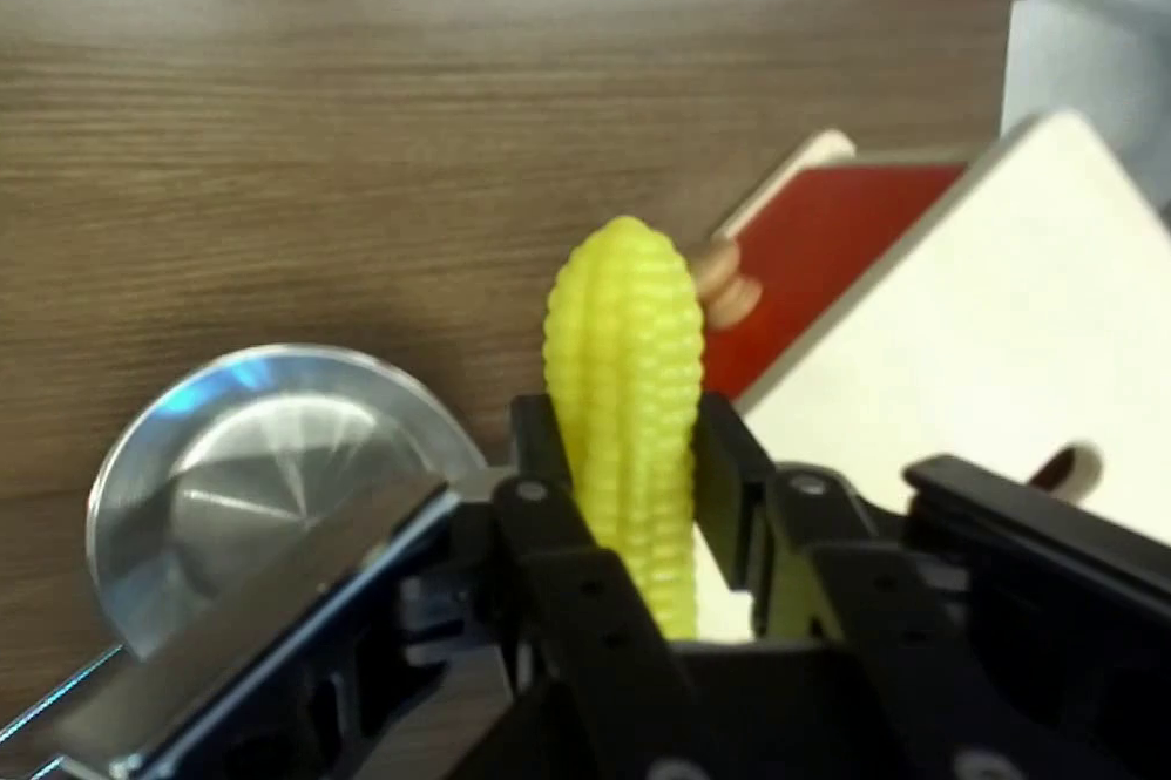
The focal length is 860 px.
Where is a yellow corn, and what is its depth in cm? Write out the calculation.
Pixel: (622, 350)
Edges: (558, 425), (691, 428)
Apparent size = √((691 − 558)² + (428 − 425)²) = 133 px
True size ≈ 2.5 cm
Depth = focal length × true size / apparent size = 860 × 2.5 / 133 = 16.2 cm
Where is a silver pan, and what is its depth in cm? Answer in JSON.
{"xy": [299, 424], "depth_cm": 31.8}
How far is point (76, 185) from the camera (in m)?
0.29
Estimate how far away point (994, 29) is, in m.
0.32
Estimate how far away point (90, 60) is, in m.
0.28
